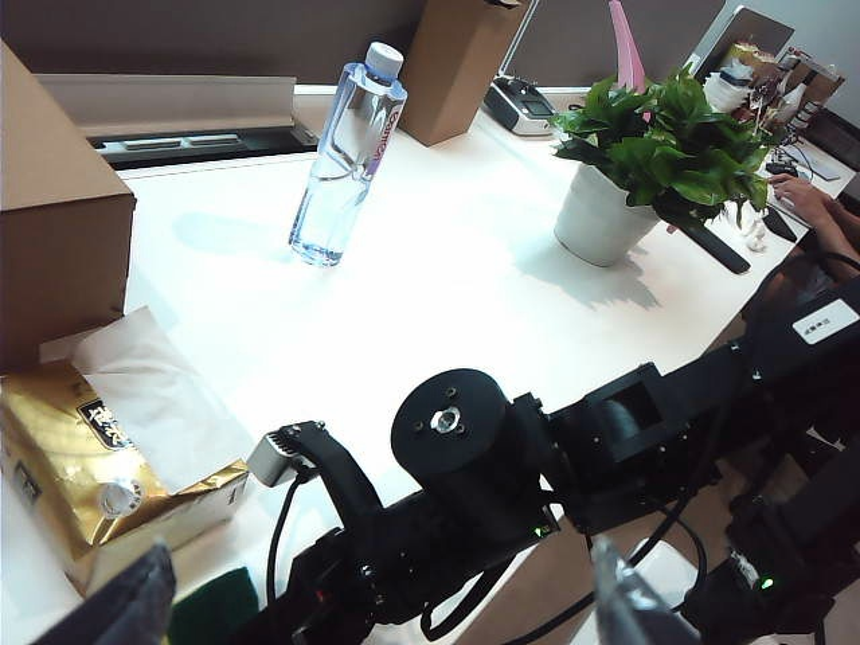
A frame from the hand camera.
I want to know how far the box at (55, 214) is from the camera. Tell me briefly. 33.0cm, roughly.
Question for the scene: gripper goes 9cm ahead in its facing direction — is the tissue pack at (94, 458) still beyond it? Yes
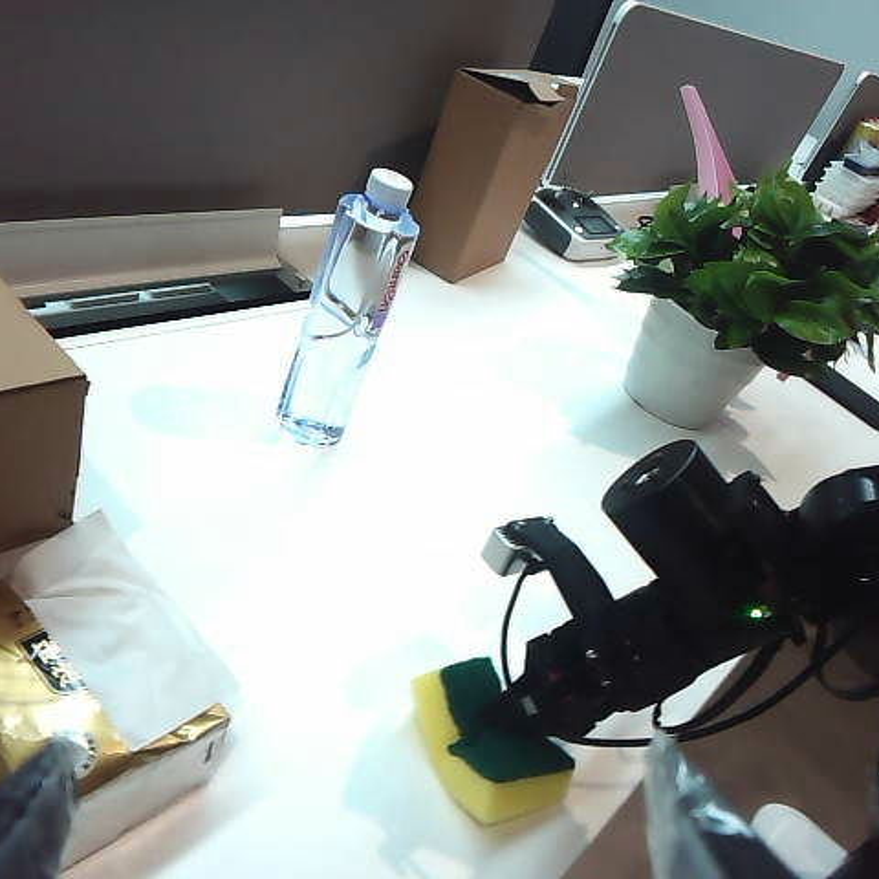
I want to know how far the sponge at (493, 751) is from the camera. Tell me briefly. 49.0cm, roughly.
